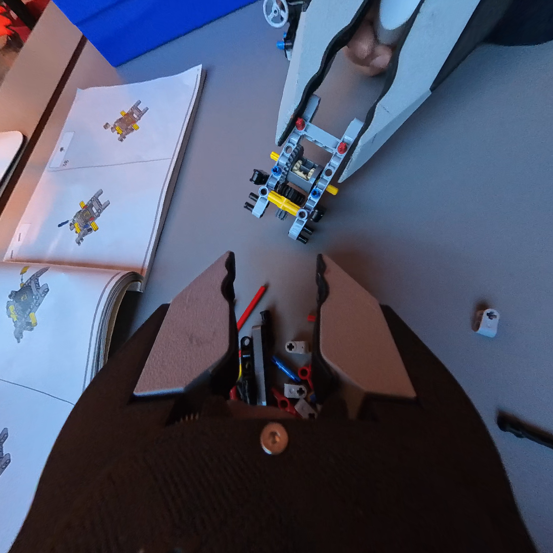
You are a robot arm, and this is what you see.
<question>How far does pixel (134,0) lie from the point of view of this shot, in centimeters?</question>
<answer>Around 27.5 cm.</answer>
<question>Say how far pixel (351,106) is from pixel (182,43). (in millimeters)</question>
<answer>approx 270 mm</answer>
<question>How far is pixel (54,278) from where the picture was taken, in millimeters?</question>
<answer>Close to 192 mm.</answer>
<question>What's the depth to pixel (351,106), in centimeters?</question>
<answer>I'd say 21.3 cm.</answer>
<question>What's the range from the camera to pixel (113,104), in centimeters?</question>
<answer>It's 29.6 cm away.</answer>
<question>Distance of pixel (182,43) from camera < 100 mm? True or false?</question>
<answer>False</answer>
